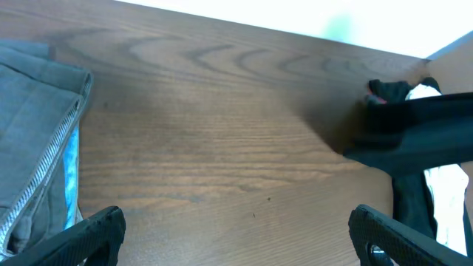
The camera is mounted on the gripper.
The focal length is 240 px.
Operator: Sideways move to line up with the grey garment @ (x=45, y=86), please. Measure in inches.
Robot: 7.8 inches to the left
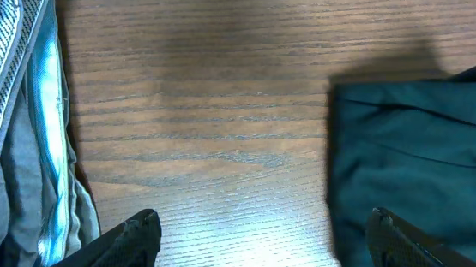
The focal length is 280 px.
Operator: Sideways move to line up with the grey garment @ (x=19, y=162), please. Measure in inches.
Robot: 5.7 inches to the left
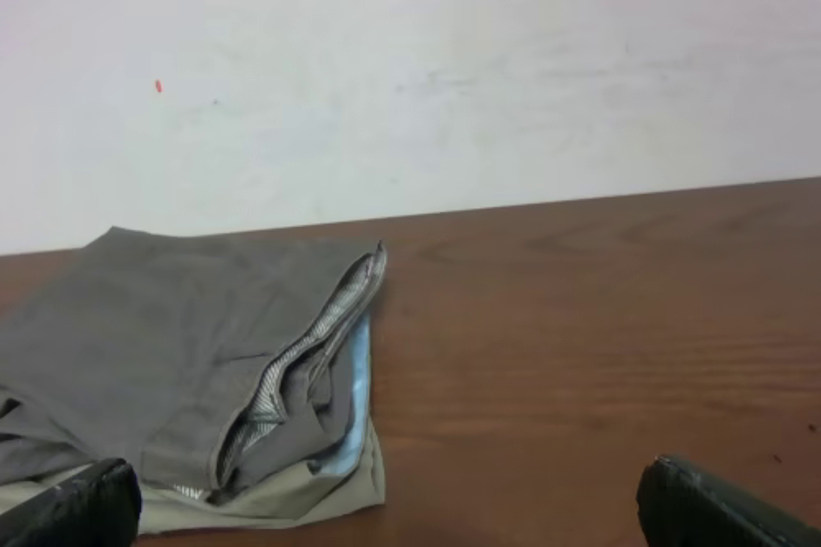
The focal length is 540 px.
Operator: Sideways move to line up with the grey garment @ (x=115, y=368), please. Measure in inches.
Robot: 6.2 inches to the left
